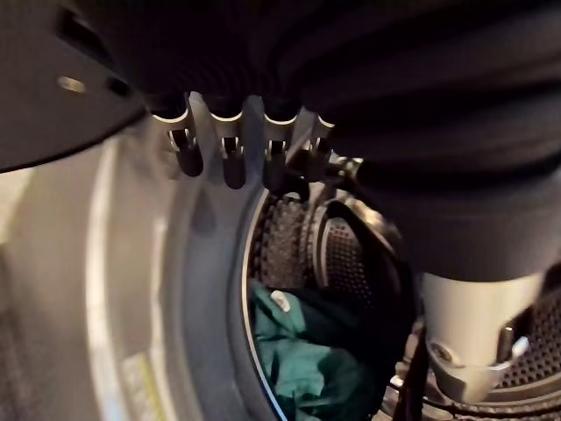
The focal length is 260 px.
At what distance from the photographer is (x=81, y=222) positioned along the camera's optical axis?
0.598ft

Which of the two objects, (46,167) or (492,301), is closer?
(492,301)

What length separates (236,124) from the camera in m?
0.13

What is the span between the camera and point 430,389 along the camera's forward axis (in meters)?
0.19

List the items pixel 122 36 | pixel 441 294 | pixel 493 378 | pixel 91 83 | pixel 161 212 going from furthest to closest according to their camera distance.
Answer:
pixel 161 212 → pixel 91 83 → pixel 493 378 → pixel 441 294 → pixel 122 36

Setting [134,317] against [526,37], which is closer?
[526,37]

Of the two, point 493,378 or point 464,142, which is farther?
point 493,378

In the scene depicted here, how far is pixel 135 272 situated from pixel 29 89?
12.3 centimetres

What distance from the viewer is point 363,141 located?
6.5 cm

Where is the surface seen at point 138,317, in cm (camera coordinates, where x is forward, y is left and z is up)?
(18.1, 10.2, -6.8)

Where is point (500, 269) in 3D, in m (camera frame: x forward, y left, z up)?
(0.066, -0.053, -0.013)

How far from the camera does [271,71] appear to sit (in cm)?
6.6

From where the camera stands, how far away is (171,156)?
0.18 m

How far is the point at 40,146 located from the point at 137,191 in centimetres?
6.3

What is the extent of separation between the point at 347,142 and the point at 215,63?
0.128 feet

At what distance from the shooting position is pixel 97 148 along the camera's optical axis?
17.5 centimetres

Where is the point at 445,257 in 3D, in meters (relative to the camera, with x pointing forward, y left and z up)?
(0.070, -0.042, -0.010)

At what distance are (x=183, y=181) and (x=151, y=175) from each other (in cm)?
2.1

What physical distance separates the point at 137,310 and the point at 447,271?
7.46 inches

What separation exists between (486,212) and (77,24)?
184 mm

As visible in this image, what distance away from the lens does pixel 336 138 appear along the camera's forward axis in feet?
0.24

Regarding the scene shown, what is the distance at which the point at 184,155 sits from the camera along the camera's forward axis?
130 millimetres

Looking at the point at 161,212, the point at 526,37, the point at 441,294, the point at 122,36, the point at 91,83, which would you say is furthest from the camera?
the point at 161,212
